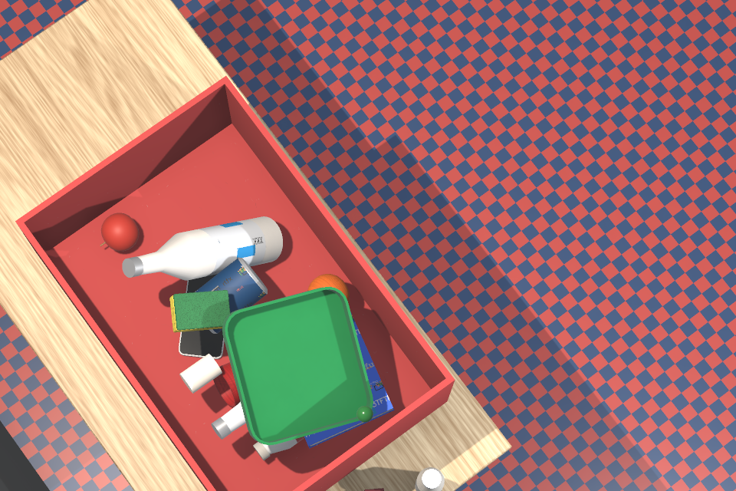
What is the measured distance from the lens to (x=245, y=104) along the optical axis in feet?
10.200

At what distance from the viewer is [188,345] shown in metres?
3.232

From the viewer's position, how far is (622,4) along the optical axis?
435.6 centimetres

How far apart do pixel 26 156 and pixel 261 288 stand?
498 millimetres

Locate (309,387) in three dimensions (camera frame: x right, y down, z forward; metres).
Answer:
(-0.091, 0.221, 3.090)

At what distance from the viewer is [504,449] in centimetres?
321.3

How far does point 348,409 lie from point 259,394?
0.143m

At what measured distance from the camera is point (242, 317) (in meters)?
3.073

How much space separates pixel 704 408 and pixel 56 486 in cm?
136.2

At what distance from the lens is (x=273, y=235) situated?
321.4 cm

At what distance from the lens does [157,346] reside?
3240 millimetres

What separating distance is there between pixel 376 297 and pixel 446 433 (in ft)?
0.879

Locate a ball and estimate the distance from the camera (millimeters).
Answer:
(364, 413), 3053 millimeters

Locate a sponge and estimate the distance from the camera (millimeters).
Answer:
(199,311), 3061 millimeters

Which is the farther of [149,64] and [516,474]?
[516,474]

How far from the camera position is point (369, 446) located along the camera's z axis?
9.953ft

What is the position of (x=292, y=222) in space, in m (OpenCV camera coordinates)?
(-0.125, -0.038, 3.290)

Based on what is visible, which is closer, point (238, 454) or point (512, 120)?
point (238, 454)
